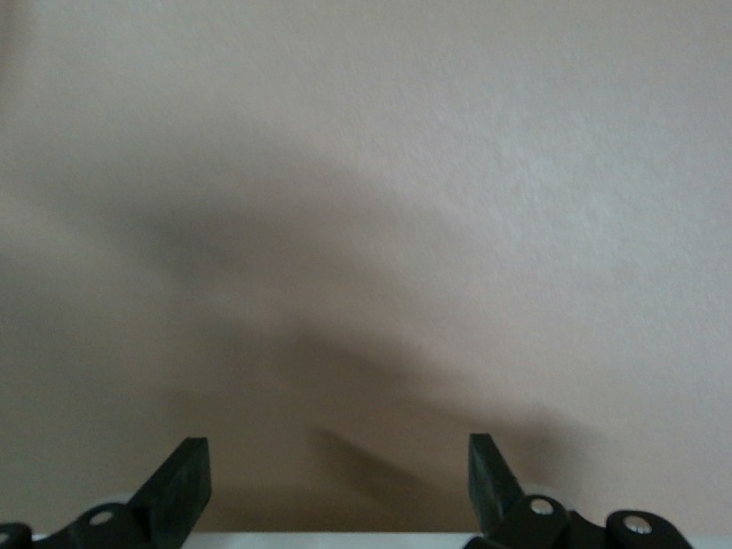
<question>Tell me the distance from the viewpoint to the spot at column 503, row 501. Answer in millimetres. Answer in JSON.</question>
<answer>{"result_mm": 113}</answer>
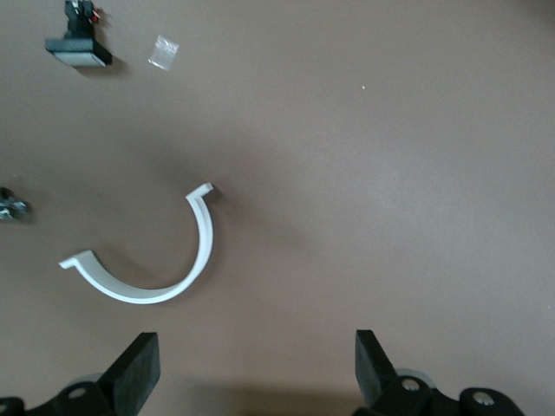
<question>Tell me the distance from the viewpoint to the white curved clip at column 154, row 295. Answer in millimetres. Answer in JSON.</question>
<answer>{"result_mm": 384}</answer>
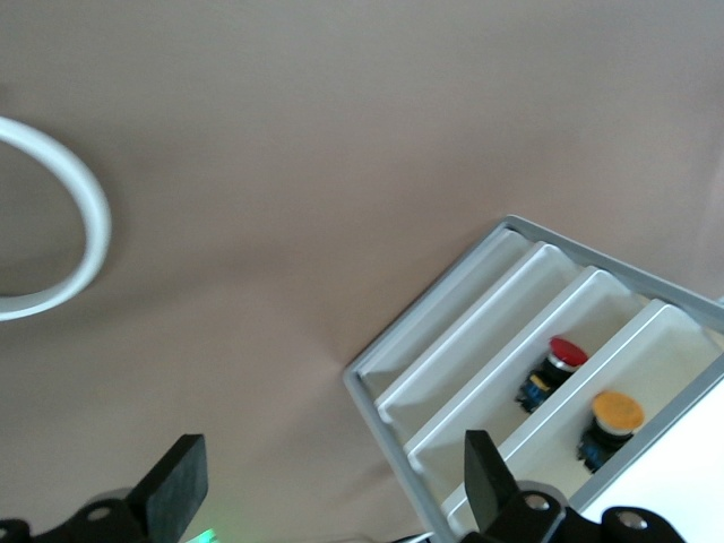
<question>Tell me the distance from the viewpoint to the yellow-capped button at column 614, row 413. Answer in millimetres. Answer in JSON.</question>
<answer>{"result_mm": 351}</answer>
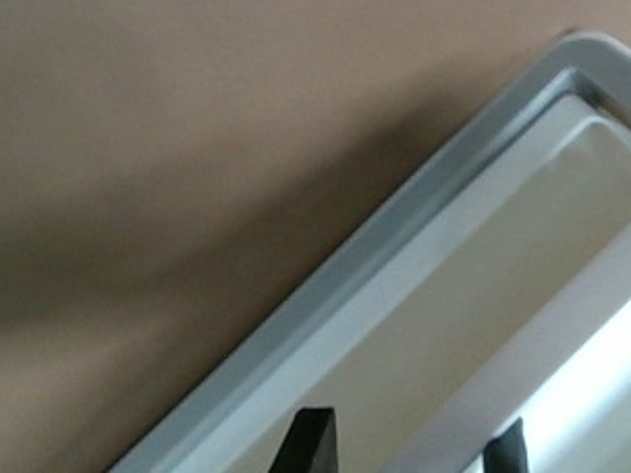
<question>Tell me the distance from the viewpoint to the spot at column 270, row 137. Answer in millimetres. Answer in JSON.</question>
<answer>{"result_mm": 196}</answer>
